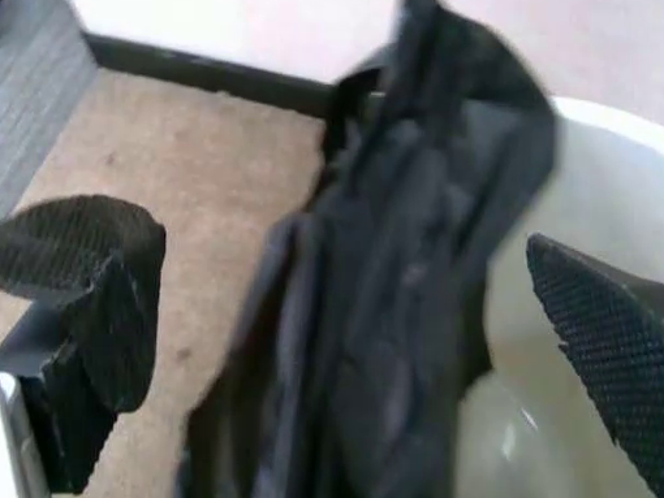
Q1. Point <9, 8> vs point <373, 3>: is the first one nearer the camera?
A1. no

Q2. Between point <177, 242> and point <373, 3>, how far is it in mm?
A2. 345mm

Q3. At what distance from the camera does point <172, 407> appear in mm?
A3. 489mm

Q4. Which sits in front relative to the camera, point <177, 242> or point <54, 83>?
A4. point <177, 242>

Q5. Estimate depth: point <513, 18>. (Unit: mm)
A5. 431mm

